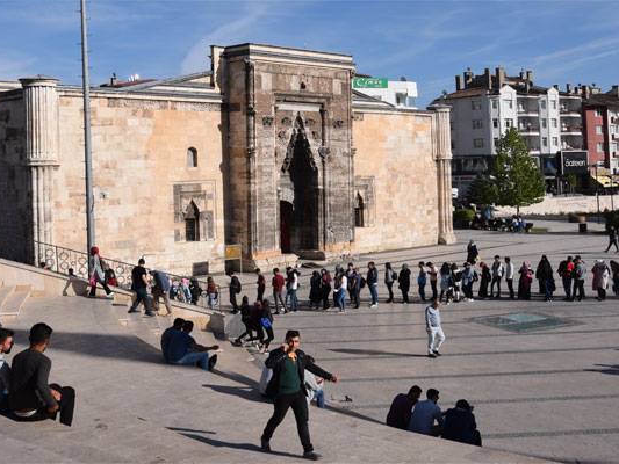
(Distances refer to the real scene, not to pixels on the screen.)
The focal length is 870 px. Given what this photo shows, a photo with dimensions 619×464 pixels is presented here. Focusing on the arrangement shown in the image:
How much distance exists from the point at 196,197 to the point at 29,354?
2264 centimetres

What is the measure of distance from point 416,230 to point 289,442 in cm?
3068

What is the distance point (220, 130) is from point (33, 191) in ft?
27.4

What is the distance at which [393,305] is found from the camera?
80.9 feet

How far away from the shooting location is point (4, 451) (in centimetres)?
643

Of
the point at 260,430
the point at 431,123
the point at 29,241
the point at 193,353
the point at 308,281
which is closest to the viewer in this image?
the point at 260,430

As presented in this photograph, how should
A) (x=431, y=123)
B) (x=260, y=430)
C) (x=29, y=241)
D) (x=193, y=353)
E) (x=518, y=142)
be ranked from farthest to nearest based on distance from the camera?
(x=518, y=142), (x=431, y=123), (x=29, y=241), (x=193, y=353), (x=260, y=430)

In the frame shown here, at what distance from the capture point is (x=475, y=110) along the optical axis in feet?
261

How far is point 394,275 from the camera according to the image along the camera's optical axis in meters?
26.3

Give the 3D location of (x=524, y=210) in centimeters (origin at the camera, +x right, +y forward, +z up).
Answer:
(1604, 6602, 161)

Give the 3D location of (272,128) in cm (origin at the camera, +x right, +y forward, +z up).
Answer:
(-136, 3171, 379)

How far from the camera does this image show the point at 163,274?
1884cm

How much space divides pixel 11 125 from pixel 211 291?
310 inches

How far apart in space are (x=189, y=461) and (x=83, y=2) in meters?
16.6

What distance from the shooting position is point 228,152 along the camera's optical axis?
31.4m

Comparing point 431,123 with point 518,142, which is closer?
point 431,123

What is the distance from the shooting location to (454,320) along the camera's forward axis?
21568mm

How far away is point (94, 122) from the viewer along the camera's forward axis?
26.7 meters

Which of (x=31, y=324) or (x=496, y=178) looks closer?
(x=31, y=324)

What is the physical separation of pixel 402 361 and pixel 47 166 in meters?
13.3

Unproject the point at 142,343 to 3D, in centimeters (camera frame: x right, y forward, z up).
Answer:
(-288, 1487, -193)

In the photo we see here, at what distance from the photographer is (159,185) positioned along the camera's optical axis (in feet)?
94.9

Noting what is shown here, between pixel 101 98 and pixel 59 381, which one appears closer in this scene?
pixel 59 381
